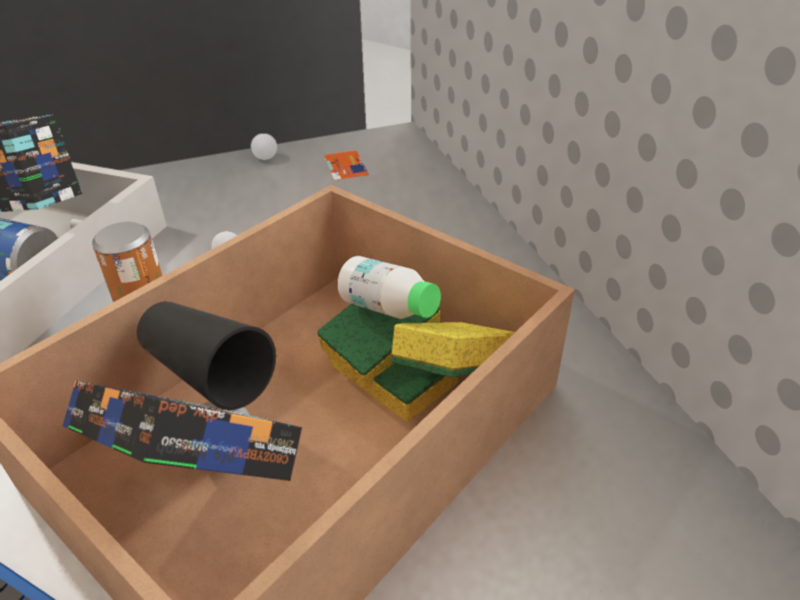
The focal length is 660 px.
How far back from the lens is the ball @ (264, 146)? 101.6 cm.
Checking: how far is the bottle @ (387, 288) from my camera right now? 57.7 cm.
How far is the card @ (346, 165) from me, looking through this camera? 102.3 cm.
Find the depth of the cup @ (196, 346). 50.5 cm.
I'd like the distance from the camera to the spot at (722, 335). 55.4 cm.
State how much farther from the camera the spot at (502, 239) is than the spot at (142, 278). 21.6 cm.
